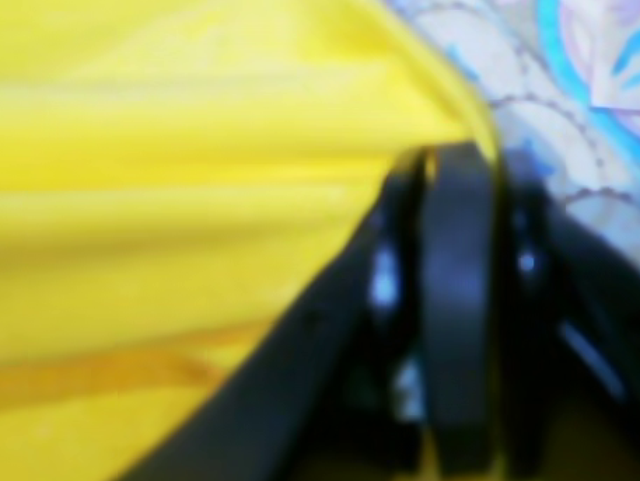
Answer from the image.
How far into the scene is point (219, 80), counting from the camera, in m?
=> 0.170 m
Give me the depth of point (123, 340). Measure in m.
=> 0.163 m
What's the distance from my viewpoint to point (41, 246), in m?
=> 0.165 m
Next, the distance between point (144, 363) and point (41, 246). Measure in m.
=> 0.030 m
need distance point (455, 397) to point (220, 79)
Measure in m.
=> 0.104 m
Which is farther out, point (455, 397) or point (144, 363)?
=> point (144, 363)
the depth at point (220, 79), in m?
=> 0.170 m
